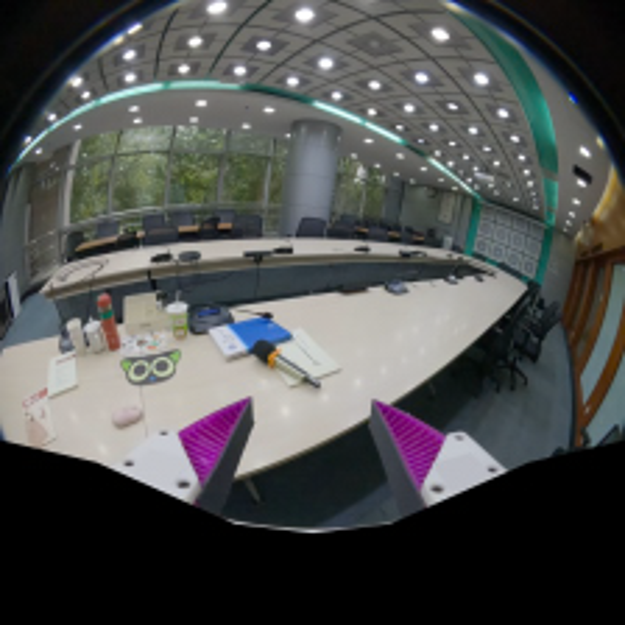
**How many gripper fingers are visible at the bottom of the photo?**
Two gripper fingers.

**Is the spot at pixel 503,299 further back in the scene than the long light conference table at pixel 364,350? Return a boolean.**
True

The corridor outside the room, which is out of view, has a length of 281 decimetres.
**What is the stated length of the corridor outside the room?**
The stated length of the corridor is 281 decimetres.

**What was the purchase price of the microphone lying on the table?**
The photo cannot tell.

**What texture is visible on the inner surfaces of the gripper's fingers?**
The inner surfaces of the fingers have a ridged texture.

